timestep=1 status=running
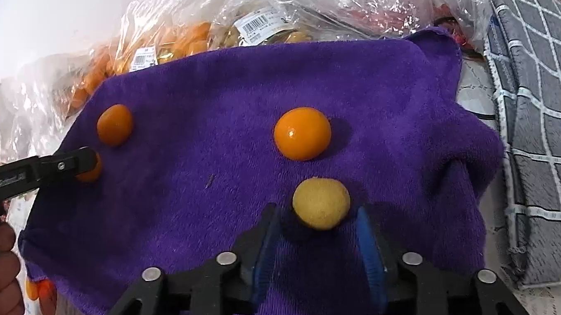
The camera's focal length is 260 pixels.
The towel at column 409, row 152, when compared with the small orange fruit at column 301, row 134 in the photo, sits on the right.
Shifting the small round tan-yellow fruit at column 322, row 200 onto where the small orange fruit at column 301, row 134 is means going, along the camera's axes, 1.1 centimetres to the left, 3.2 centimetres up and 2.4 centimetres forward.
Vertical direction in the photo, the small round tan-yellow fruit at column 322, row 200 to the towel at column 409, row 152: up.
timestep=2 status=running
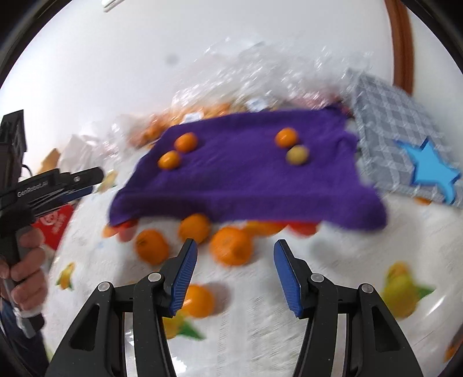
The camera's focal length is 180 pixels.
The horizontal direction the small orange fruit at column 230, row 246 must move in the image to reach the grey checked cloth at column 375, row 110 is right.
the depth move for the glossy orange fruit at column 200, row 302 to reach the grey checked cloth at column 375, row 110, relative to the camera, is farther
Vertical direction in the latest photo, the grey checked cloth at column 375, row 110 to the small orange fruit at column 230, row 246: down.
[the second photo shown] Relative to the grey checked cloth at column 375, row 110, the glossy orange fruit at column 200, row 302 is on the left in the image.
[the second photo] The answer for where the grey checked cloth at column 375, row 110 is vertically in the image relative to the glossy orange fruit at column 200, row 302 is up.
